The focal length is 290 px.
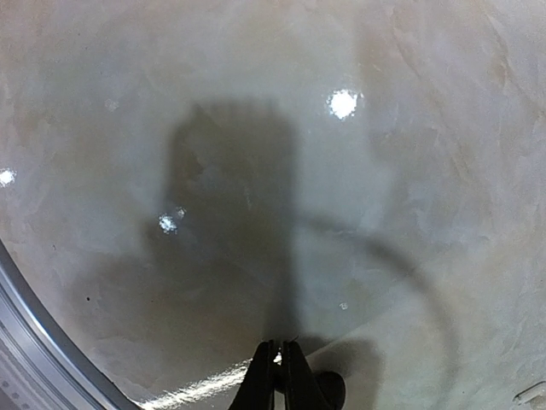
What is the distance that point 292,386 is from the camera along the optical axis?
0.07m

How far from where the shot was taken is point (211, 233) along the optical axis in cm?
8.6

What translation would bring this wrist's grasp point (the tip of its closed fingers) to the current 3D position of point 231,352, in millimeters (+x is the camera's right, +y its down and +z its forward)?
(-17, 1, 3)

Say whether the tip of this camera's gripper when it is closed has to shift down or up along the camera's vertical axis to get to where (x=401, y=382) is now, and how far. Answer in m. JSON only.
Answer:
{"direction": "down", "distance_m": 0.021}

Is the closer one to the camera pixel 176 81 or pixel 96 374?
pixel 176 81

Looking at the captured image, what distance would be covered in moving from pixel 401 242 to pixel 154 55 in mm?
95

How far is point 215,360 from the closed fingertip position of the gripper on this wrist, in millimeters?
24

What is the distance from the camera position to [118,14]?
2.84 inches

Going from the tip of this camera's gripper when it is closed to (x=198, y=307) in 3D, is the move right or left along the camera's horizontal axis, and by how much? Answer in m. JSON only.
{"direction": "left", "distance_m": 0.027}

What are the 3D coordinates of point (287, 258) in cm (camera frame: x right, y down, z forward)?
(0.4, 1.6, 8.7)

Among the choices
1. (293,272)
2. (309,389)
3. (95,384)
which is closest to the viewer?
(309,389)

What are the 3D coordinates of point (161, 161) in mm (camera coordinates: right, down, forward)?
(-34, -13, 82)

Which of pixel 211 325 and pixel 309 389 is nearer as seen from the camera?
pixel 309 389

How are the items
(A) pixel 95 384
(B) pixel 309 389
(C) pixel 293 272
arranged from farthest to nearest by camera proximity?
(A) pixel 95 384, (C) pixel 293 272, (B) pixel 309 389

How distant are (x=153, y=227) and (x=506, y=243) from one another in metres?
0.12

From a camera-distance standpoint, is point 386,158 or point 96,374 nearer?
point 386,158

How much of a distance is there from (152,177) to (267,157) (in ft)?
0.12

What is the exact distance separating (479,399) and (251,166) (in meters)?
0.16

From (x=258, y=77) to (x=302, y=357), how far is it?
0.08 m

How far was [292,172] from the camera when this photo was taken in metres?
0.08

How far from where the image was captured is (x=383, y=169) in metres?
0.08

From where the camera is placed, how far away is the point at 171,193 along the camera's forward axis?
0.08 metres

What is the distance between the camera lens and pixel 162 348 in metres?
0.10

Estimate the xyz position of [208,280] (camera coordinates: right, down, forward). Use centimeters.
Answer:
(-2.1, 2.5, 9.0)

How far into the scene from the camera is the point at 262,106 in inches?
3.05

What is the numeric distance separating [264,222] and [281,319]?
0.03 metres

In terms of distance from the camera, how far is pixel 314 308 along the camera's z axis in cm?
9.0
